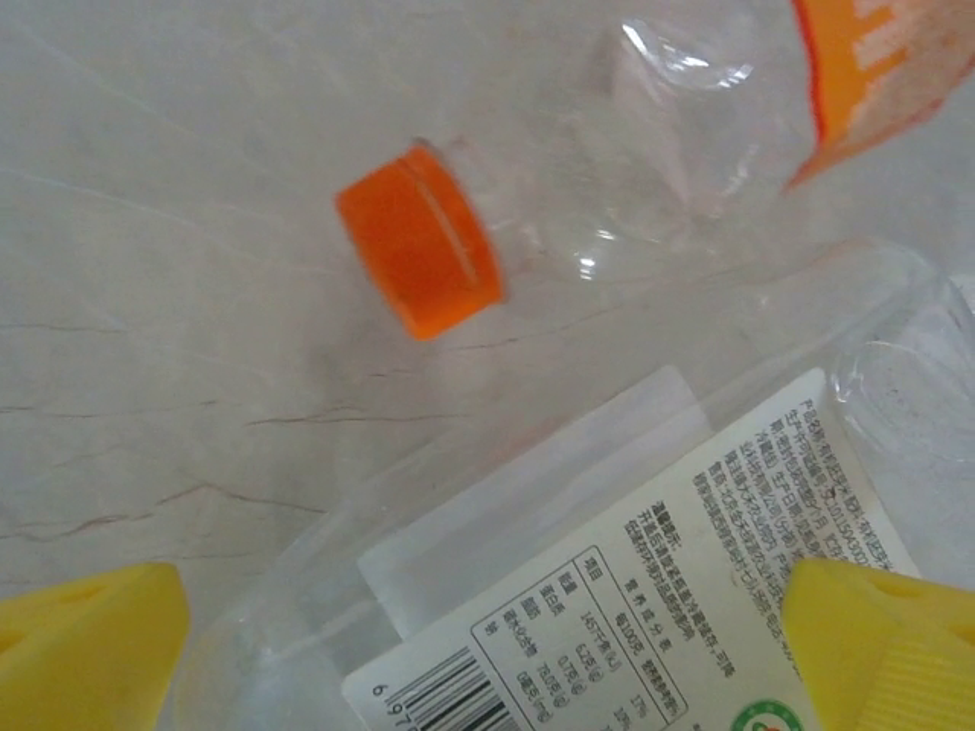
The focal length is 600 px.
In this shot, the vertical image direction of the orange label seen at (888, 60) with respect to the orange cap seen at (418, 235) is up.
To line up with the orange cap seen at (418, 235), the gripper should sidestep left.
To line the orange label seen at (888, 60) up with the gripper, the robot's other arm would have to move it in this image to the left.
